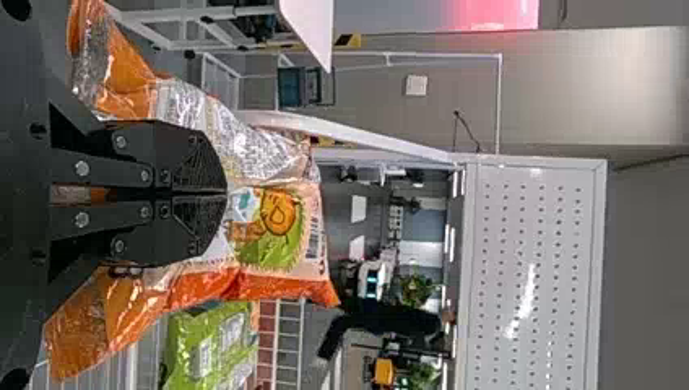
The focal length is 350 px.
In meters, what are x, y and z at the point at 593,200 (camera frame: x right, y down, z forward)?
(0.362, 0.010, 0.506)

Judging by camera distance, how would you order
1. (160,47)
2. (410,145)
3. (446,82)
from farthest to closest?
(446,82) → (160,47) → (410,145)

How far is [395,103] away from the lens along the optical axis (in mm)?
2198

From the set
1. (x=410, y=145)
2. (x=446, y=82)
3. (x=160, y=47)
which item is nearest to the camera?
(x=410, y=145)

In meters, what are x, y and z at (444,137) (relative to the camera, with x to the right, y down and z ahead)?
(0.607, -0.343, 2.143)

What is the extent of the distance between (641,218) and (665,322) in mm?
657

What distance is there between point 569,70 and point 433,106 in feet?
2.559

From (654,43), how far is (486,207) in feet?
7.214

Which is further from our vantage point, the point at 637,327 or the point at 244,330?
the point at 637,327

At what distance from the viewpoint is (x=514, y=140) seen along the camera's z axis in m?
2.044

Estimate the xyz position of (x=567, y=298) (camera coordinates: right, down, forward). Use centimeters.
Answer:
(32.9, 15.4, 51.4)

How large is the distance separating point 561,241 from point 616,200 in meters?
2.710

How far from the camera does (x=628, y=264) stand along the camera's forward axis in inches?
95.41

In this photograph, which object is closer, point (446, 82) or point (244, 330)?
point (244, 330)

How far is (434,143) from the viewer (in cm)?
215.7

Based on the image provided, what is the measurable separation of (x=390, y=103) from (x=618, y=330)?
2.293m

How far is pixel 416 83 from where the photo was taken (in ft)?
7.093

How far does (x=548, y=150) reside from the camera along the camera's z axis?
213.5 centimetres

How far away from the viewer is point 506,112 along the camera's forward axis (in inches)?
81.02

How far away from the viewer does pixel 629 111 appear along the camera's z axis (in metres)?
1.923

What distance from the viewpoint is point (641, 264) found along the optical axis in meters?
2.297

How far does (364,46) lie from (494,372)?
2128mm

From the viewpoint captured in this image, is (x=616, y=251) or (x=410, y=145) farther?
(x=616, y=251)
